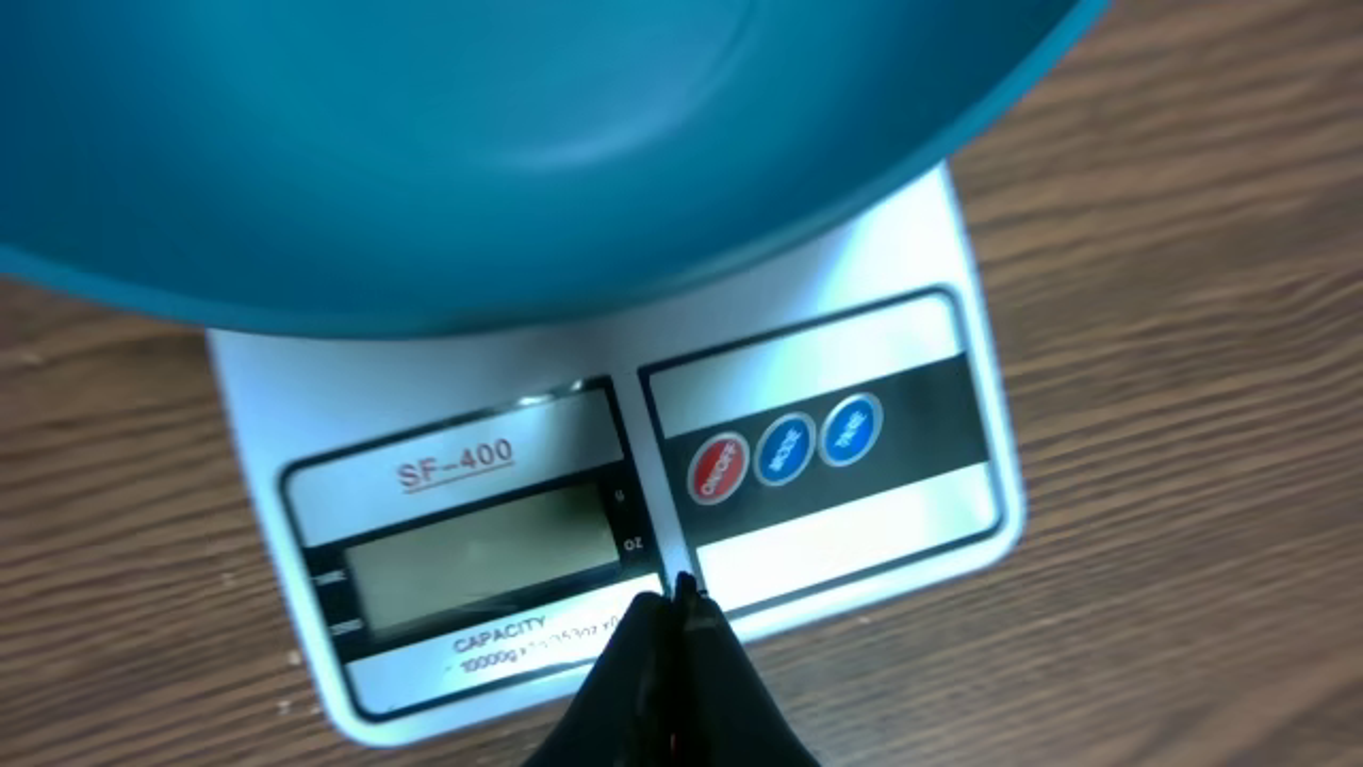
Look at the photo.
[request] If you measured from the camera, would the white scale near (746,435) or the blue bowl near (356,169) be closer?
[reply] The blue bowl is in front.
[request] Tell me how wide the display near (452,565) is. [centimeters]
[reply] Approximately 2.1 centimeters.
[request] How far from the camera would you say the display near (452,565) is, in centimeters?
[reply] About 14.0 centimeters.
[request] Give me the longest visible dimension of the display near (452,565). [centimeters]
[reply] around 5.2 centimeters
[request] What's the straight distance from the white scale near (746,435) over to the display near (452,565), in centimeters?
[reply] Looks like 6.5 centimeters.
